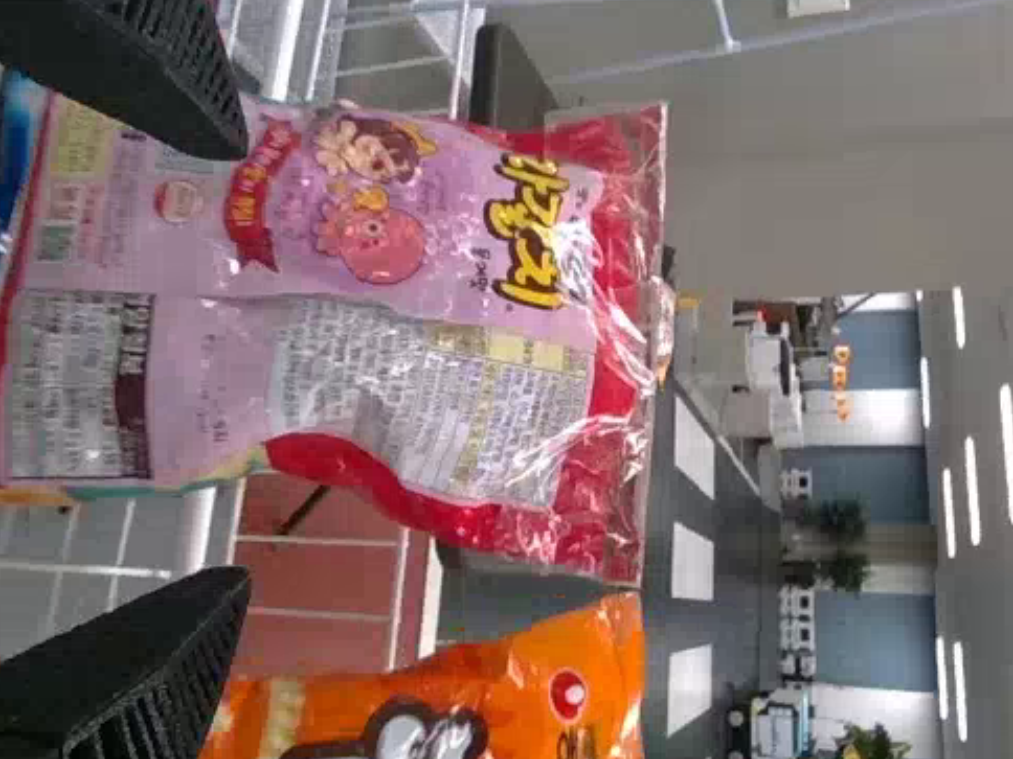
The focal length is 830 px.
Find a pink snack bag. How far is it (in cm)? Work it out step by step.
Location: (210, 241)
Opposite edges: (11, 267), (667, 350)
Size in pixels = sqrt((667 - 11)**2 + (350 - 267)**2) = 661 px
Actual size ~ 20.9 cm
Depth = focal length * actual size / size in pixels = 830 * 20.9 / 661 = 26.2 cm
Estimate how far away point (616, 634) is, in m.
0.27
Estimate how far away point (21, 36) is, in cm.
11.5
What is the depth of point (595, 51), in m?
1.72
